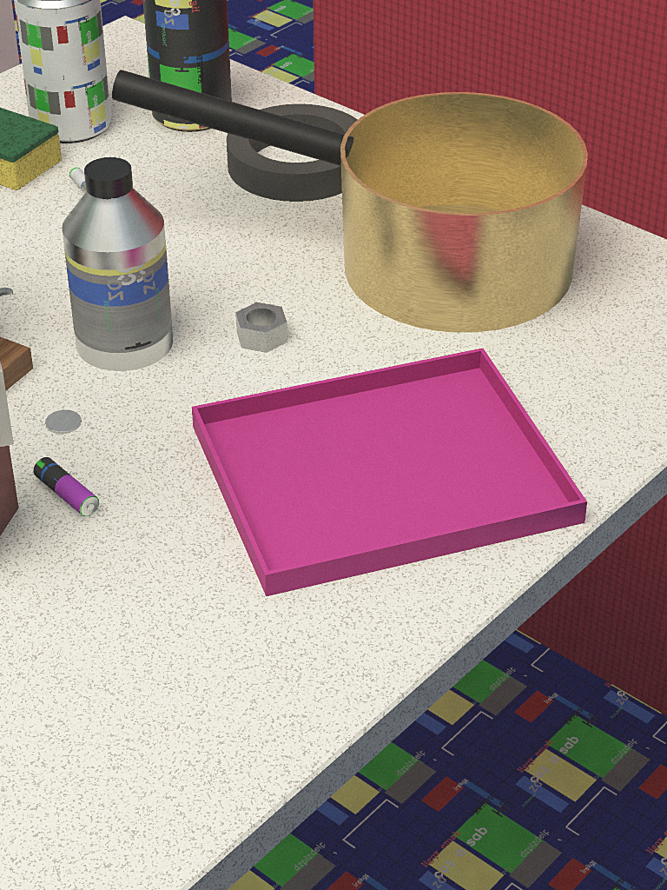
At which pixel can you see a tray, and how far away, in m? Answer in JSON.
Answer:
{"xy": [382, 469], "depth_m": 1.090}

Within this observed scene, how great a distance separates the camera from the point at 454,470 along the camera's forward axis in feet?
3.574

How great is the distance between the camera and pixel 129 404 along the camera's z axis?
45.19 inches

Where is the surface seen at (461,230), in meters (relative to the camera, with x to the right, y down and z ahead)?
(0.084, -0.140, 1.155)

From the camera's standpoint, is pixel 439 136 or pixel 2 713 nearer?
pixel 2 713

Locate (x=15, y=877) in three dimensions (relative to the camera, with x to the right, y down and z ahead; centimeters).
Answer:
(-15.5, 21.0, 85.6)

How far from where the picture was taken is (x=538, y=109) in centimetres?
125.8

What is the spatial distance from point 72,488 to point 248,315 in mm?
206

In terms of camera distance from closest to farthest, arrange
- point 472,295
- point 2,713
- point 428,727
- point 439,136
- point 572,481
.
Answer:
point 2,713
point 572,481
point 472,295
point 439,136
point 428,727

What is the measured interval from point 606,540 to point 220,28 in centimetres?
55.6

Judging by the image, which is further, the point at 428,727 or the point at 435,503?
the point at 428,727

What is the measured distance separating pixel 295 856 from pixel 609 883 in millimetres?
324

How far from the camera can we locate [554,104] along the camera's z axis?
5.455 feet

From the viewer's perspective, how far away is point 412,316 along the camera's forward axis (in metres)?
1.210

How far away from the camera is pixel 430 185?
4.330 ft

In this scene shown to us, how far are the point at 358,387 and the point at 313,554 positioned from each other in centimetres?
15.9

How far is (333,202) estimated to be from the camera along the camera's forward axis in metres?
1.342

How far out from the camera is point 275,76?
10.472 ft

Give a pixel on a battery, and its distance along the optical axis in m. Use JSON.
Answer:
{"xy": [66, 486], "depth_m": 1.063}
